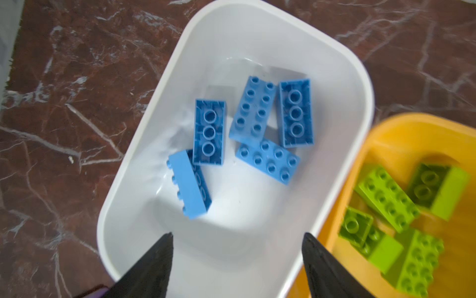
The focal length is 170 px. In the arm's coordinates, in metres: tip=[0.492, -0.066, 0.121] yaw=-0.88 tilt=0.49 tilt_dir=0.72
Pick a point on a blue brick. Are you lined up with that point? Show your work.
Blue brick: pixel (253, 110)
Going straight down, the gripper lands at: (236, 196)
Gap right in the image ≈ 0.018 m
Gap up in the image ≈ 0.088 m
Image right, in the arm's axes = (cos(yaw), sin(yaw)) = (cos(-0.88), sin(-0.88)) = (0.637, -0.771)
Image up, in the arm's axes = (-sin(yaw), cos(yaw)) = (0.771, 0.637)
Move = gap right · image right + gap up · image up = 0.018 · (0.637, -0.771) + 0.088 · (0.771, 0.637) = (0.079, 0.042) m
Target = tip + move = (0.492, -0.066) + (0.079, 0.042) = (0.571, -0.024) m
Length of the move = √(0.079² + 0.042²) = 0.089 m
Lined up (within 0.02 m)? 0.089 ≥ 0.02, so no
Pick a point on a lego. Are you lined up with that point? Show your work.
Lego: pixel (210, 110)
Going straight down, the gripper lands at: (236, 196)
Gap right in the image ≈ -0.027 m
Gap up in the image ≈ 0.090 m
Image right, in the arm's axes = (cos(yaw), sin(yaw)) = (cos(-0.88), sin(-0.88)) = (0.637, -0.771)
Image up, in the arm's axes = (-sin(yaw), cos(yaw)) = (0.771, 0.637)
Move = gap right · image right + gap up · image up = -0.027 · (0.637, -0.771) + 0.090 · (0.771, 0.637) = (0.052, 0.078) m
Target = tip + move = (0.492, -0.066) + (0.052, 0.078) = (0.544, 0.012) m
Length of the move = √(0.052² + 0.078²) = 0.094 m
Lined up (within 0.02 m)? 0.094 ≥ 0.02, so no
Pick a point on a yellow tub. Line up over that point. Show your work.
Yellow tub: pixel (414, 138)
Going straight down, the gripper lands at: (236, 196)
Gap right in the image ≈ 0.172 m
Gap up in the image ≈ 0.061 m
Image right, in the arm's axes = (cos(yaw), sin(yaw)) = (cos(-0.88), sin(-0.88)) = (0.637, -0.771)
Image up, in the arm's axes = (-sin(yaw), cos(yaw)) = (0.771, 0.637)
Move = gap right · image right + gap up · image up = 0.172 · (0.637, -0.771) + 0.061 · (0.771, 0.637) = (0.157, -0.094) m
Target = tip + move = (0.492, -0.066) + (0.157, -0.094) = (0.649, -0.160) m
Length of the move = √(0.157² + (-0.094)²) = 0.183 m
Lined up before moving (within 0.02 m)? 0.183 ≥ 0.02, so no
